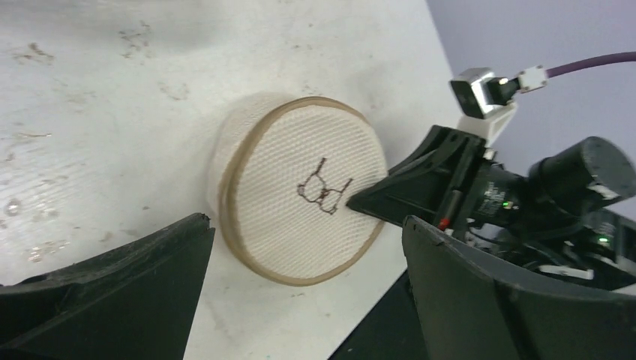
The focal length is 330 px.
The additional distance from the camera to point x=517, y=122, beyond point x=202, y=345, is 0.35 meters.
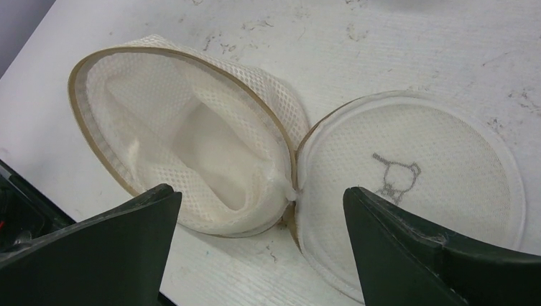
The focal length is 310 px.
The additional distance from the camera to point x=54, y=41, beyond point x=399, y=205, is 0.29 meters.
